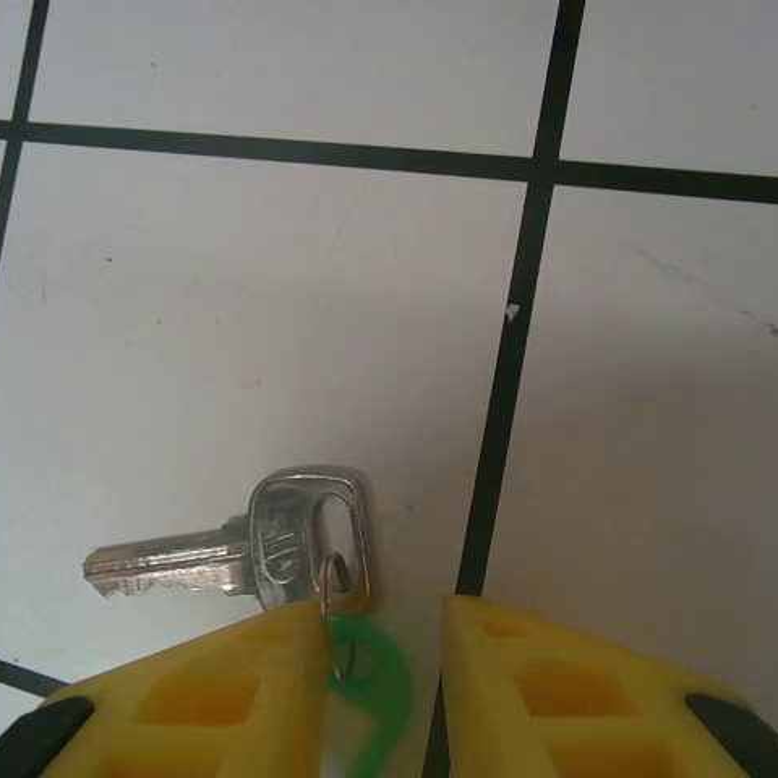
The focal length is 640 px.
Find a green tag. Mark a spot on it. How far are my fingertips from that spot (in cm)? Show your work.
Where the fingertips would meet: at (384, 632), depth ~ 9.3 cm
Green tag: at (380, 689), depth ~ 9.9 cm
Forward = object depth - fingertip depth = 9.9 - 9.3 = 0.6 cm
Right of the fingertips ~ -0.1 cm
Down from the fingertips ~ 1.1 cm
Total distance = sqrt(forward**2 + right**2 + down**2) = sqrt(0.6**2 + (-0.1)**2 + 1.1**2) = 1.3 cm
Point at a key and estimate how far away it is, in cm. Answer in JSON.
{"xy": [265, 555], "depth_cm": 10.5}
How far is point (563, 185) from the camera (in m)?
0.097
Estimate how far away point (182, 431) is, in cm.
11.0
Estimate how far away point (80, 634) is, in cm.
11.3
